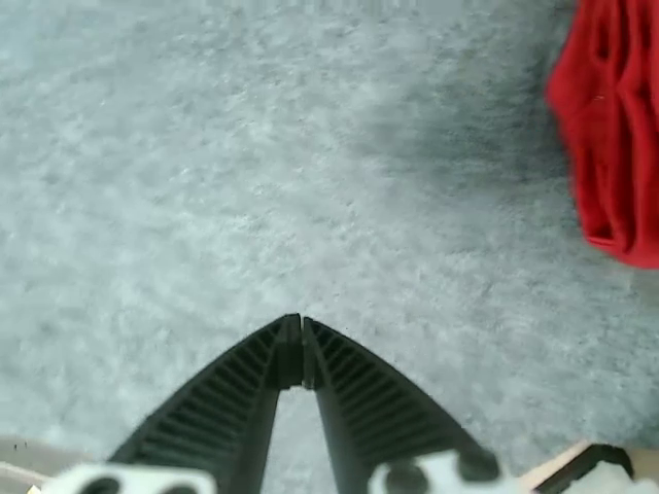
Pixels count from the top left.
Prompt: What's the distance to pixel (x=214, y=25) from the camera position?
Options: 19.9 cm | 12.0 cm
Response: 19.9 cm

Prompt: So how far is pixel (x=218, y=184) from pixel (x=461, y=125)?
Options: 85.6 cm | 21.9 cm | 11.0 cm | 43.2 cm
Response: 11.0 cm

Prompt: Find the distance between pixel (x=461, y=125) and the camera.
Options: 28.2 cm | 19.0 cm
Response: 19.0 cm

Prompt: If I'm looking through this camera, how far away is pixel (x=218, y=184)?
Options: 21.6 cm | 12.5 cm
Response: 21.6 cm

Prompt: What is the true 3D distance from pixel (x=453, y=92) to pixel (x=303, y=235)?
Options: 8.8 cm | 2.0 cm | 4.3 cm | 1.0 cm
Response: 8.8 cm

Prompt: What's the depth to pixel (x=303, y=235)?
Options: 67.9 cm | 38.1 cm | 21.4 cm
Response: 21.4 cm

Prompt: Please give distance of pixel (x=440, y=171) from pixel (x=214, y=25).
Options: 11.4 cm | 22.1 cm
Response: 11.4 cm

